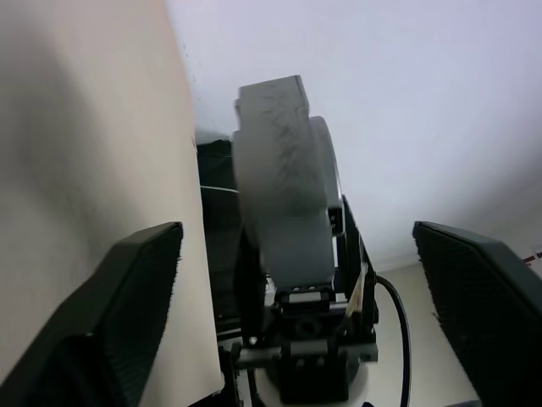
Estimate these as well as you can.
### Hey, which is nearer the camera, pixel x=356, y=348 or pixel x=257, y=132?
Pixel x=257, y=132

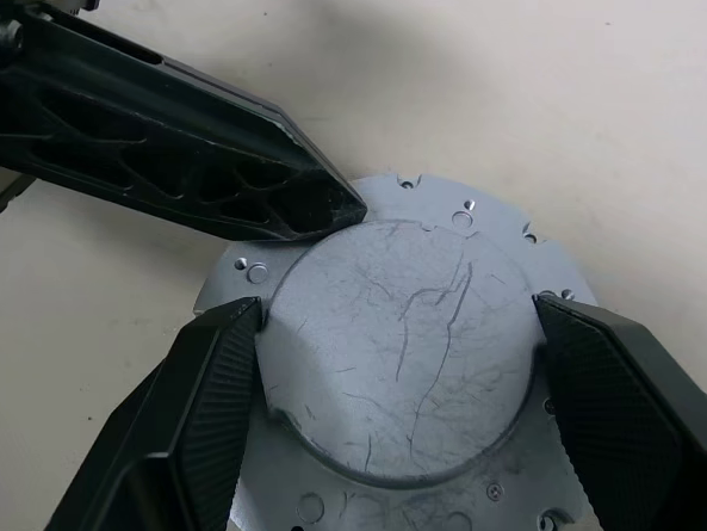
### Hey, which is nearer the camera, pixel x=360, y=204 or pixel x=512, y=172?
Pixel x=360, y=204

